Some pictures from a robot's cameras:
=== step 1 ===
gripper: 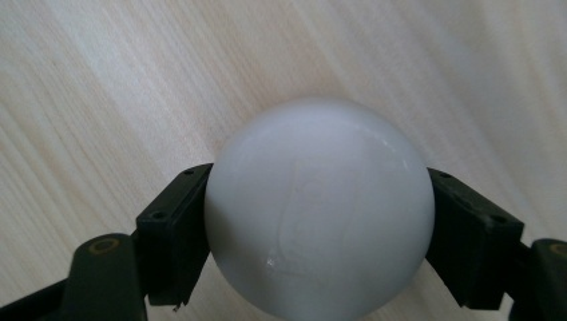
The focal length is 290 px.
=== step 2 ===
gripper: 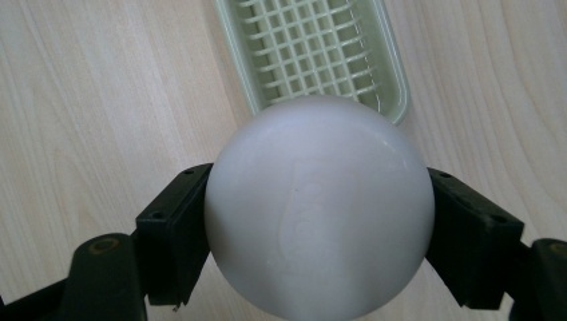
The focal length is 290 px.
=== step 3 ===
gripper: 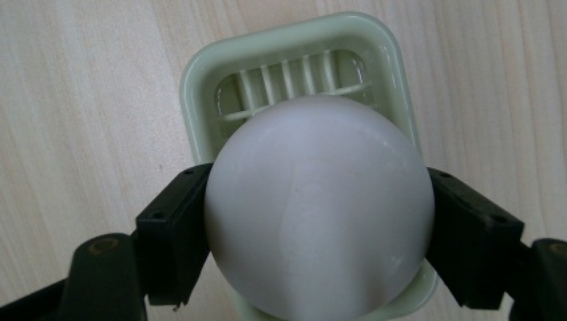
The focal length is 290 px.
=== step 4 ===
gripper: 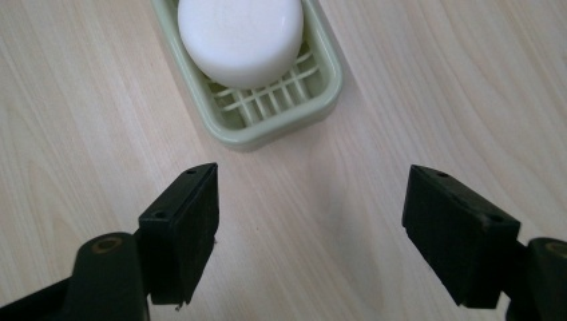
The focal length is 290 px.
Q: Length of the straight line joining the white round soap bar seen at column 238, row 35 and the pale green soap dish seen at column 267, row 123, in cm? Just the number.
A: 4.8
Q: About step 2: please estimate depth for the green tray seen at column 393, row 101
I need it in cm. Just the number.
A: 15.4
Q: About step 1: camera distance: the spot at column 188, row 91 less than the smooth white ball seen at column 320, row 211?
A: no
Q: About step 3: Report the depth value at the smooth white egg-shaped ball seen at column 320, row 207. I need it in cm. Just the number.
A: 7.0
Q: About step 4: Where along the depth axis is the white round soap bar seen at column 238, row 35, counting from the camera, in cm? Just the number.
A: 14.3
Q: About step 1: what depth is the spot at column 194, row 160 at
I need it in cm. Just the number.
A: 12.0
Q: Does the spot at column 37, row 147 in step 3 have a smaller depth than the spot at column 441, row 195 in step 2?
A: no
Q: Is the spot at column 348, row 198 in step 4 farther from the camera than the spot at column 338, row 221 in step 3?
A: yes
